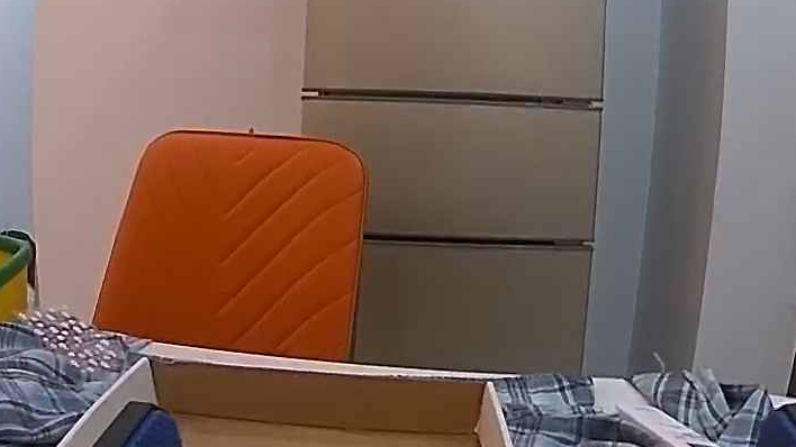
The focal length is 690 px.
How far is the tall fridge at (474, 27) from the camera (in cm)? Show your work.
Real size: about 50.2 cm
Edge pixels: (307, 20), (602, 33)
Size in the image = sqrt((602 - 307)^2 + (33 - 20)^2) = 295 px
Depth = focal length * real size / size in the image = 690 * 50.2 / 295 = 117.4 cm
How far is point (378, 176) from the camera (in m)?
1.163
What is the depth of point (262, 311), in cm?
73.9
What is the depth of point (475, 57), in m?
1.136
